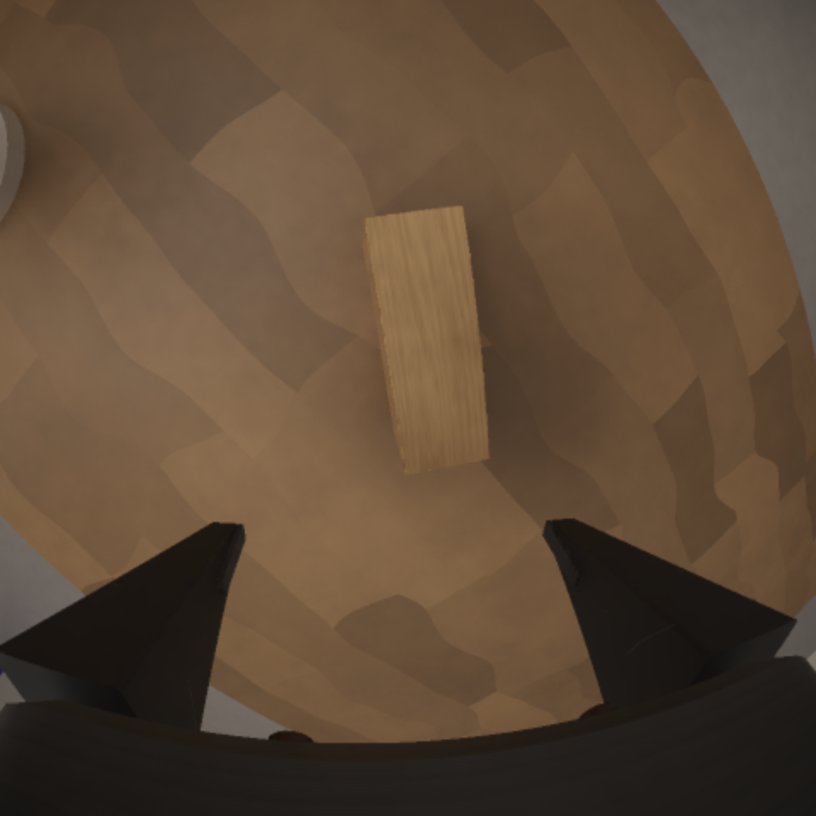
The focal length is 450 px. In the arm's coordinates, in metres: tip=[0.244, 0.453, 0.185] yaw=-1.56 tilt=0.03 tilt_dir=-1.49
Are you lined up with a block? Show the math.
Block: pixel (429, 335)
Spot straight below the gripper: (369, 380)
Gap right in the image ≈ 0.019 m
Gap up in the image ≈ 0.034 m
Image right, in the arm's axes = (cos(yaw), sin(yaw)) = (cos(-1.56), sin(-1.56)) = (0.011, -1.000)
Image up, in the arm's axes = (-sin(yaw), cos(yaw)) = (1.000, 0.011)
Move = gap right × image right + gap up × image up = 0.019 × (0.011, -1.000) + 0.034 × (1.000, 0.011) = (0.034, -0.019) m
Target = tip + move = (0.244, 0.453) + (0.034, -0.019) = (0.278, 0.434) m
Distance to move = √(0.034² + (-0.019)²) = 0.039 m
Lined up (within 0.02 m)? 0.039 ≥ 0.02, so no
